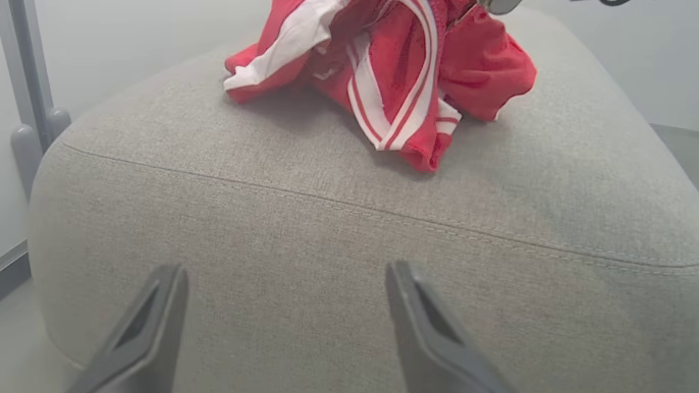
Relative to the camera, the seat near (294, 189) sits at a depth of 0.347 m.
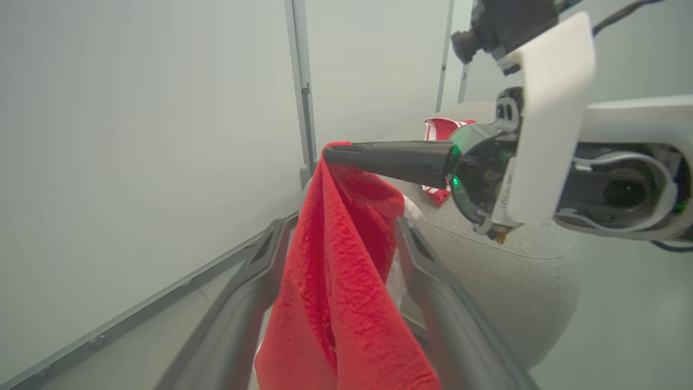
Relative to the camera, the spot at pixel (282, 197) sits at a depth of 0.911 m.
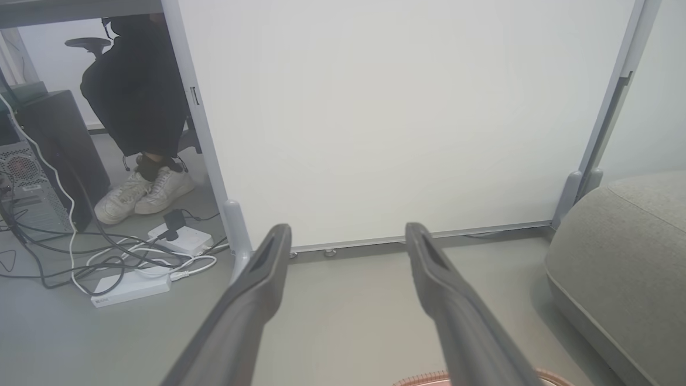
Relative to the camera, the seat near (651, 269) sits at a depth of 0.386 m.
